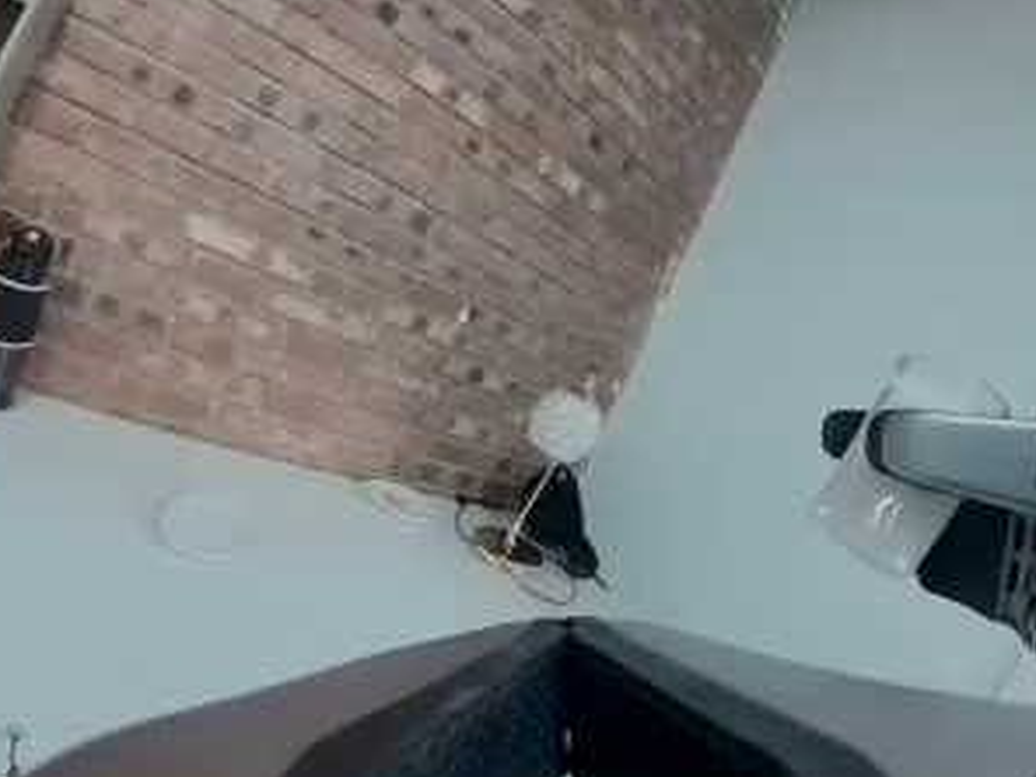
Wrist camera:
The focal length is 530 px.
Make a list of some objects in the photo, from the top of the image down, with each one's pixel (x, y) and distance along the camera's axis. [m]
small white desk lamp: [565, 428], 0.913 m
white plate: [390, 498], 1.005 m
white plate: [197, 526], 0.601 m

